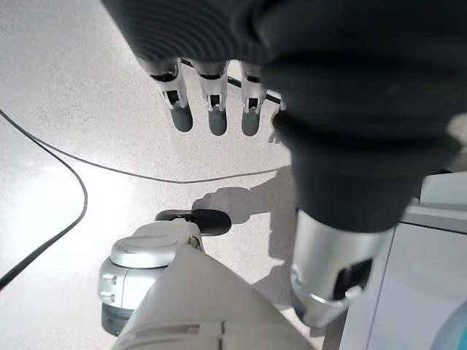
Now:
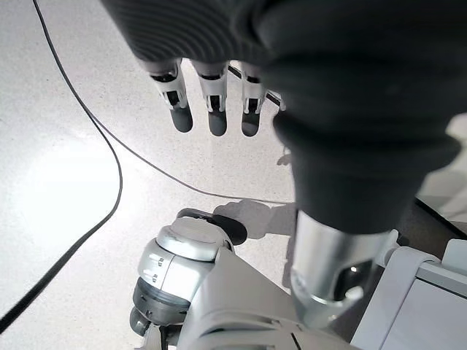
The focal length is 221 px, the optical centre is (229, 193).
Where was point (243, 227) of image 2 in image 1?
[225, 215]
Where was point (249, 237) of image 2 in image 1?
[234, 223]
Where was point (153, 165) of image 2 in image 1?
[116, 175]
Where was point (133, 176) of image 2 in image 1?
[98, 192]
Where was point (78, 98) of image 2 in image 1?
[15, 124]
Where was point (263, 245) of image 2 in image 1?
[250, 227]
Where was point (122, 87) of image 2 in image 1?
[59, 102]
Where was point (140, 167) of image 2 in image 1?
[103, 181]
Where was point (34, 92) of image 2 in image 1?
out of view
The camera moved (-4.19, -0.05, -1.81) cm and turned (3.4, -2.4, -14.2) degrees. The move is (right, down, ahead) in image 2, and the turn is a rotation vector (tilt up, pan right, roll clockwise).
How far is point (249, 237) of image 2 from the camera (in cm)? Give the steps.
Same point in image 1: (234, 223)
Lens distortion: small
Corrected for the turn = (234, 223) rotated by (-3.4, 2.4, 14.2) degrees = (234, 238)
Shift in x = 234 - 249 = -15 px
Pixels from centre = 234 - 229 = 5 px
Depth = (focal length × move right - pixels from centre × move ahead) / shift = (221 × (-4.19) - 5 × (-1.81)) / (-15) = (-925.99 - (-9.05)) / (-15) = -916.94 / (-15) = 61.1 cm
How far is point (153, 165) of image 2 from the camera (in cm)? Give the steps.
Same point in image 1: (116, 175)
Lens distortion: small
Corrected for the turn = (116, 175) rotated by (-3.4, 2.4, 14.2) degrees = (134, 163)
Shift in x = 134 - 153 = -19 px
Pixels from centre = 134 - 229 = -95 px
Depth = (focal length × move right - pixels from centre × move ahead) / shift = (221 × (-4.19) - (-95) × (-1.81)) / (-19) = (-925.99 - 171.95) / (-19) = -1097.94 / (-19) = 57.8 cm
